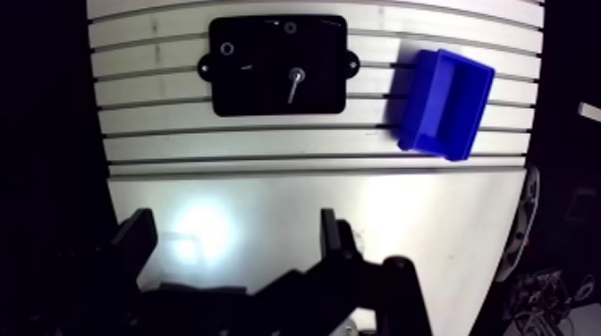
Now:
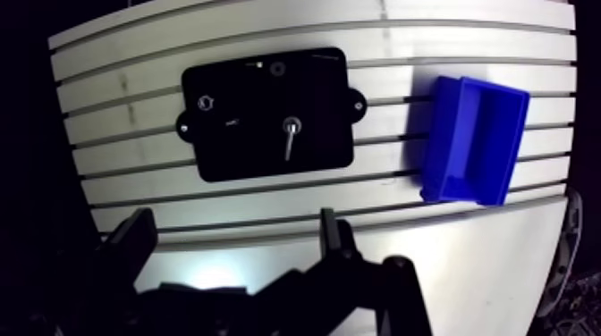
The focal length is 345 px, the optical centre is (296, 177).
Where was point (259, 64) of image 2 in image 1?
[276, 22]
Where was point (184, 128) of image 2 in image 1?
[205, 68]
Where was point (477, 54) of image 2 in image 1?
[454, 36]
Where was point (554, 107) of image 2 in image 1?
[518, 89]
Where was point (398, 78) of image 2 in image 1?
[387, 47]
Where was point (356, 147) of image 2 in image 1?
[348, 99]
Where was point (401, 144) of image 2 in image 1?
[384, 101]
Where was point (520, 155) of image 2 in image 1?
[485, 125]
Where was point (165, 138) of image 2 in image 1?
[185, 76]
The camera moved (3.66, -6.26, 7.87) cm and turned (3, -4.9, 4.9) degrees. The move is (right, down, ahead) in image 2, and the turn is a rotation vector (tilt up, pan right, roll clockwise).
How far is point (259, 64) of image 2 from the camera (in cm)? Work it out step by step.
In image 1: (276, 22)
Lens distortion: too large to triangulate
Depth by eye ≈ 39.3 cm
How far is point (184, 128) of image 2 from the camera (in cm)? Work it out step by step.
In image 1: (205, 68)
Lens distortion: too large to triangulate
Depth by eye ≈ 41.9 cm
